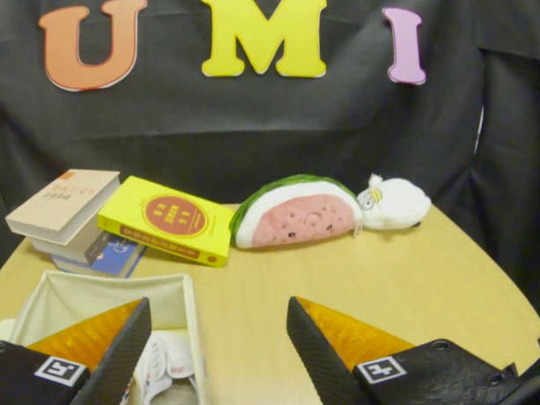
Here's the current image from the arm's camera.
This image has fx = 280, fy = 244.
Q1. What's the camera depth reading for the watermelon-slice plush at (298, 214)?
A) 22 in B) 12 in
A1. A

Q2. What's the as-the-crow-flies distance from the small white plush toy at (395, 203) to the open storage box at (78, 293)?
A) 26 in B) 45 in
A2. A

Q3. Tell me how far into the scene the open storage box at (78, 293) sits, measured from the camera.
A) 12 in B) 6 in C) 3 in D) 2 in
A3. A

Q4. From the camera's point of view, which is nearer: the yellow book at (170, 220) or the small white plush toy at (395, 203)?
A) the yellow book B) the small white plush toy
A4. A

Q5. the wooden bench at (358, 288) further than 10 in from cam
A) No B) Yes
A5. B

